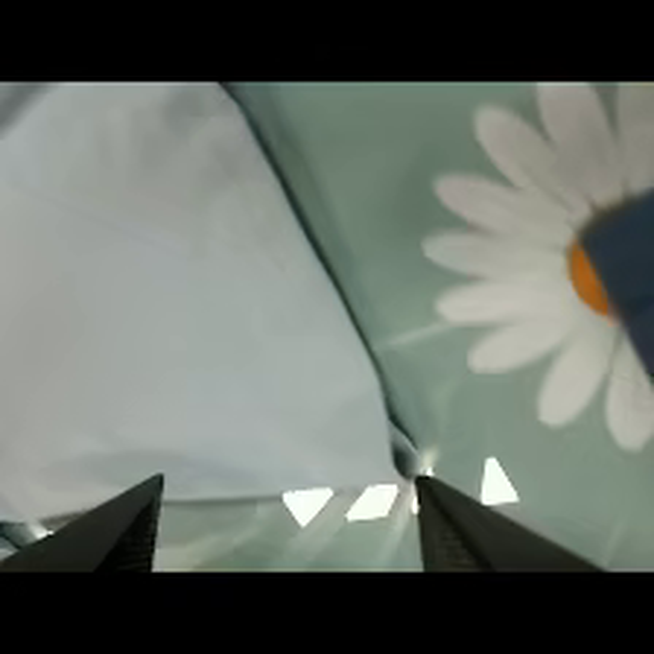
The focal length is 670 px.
I want to know how far the point at (141,121) is from the camera. Measure in cm. Format: JSON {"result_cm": 26.2}
I want to know how far the point at (506,491) is from the camera. Measure in cm. Format: JSON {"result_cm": 25.8}
I want to know how far the point at (413,167) is from the camera. Measure in cm. Format: JSON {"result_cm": 21.0}
I want to know how far the point at (281,272) is from the camera. Measure in cm. Format: JSON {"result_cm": 26.1}
I want to know how far the point at (167,176) is from the camera. Measure in cm. Format: JSON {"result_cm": 26.8}
I want to know how far the point at (345,170) is from the camera. Measure in cm. Format: JSON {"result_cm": 22.3}
Judging from the image, how far is the point at (410,363) from the point at (413,167) (cm)? Format: JSON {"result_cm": 7.4}
How far do you reckon the point at (345,170) is from the point at (506,491) (cm)? Format: JSON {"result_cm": 13.6}
